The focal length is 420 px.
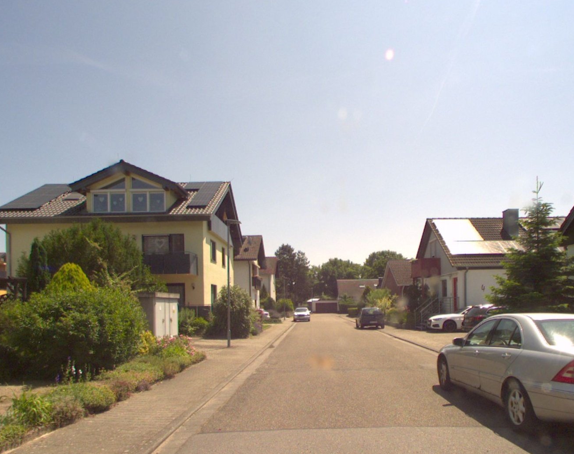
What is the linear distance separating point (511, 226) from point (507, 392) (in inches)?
1001

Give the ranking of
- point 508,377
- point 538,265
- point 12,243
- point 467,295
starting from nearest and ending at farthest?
1. point 508,377
2. point 538,265
3. point 467,295
4. point 12,243

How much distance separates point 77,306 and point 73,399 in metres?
3.39

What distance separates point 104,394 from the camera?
6309 mm

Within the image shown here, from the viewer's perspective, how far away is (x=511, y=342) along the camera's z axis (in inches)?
201

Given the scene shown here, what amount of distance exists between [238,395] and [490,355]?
4.19 meters

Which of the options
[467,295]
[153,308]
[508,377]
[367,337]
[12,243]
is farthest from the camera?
[12,243]

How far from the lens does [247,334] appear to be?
813 inches

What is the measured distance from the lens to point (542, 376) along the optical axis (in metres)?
4.22

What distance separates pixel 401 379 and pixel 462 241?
2020 centimetres

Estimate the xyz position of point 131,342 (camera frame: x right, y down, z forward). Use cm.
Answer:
(-351, 259, 954)

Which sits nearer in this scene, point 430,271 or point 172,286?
point 172,286

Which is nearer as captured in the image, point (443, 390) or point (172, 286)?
point (443, 390)

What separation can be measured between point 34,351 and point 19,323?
6.52 feet

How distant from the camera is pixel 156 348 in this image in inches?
462

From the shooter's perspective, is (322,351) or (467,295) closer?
(322,351)

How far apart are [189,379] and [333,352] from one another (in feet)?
19.0

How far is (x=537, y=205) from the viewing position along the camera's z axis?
13.3 m

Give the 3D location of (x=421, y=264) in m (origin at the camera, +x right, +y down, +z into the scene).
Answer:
(9.01, 2.49, 27.83)

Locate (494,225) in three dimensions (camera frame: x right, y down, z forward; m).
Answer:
(13.61, -0.05, 27.49)

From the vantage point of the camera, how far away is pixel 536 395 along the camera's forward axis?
4.17m

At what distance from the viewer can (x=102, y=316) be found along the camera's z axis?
888cm

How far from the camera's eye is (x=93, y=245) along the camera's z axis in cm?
1689
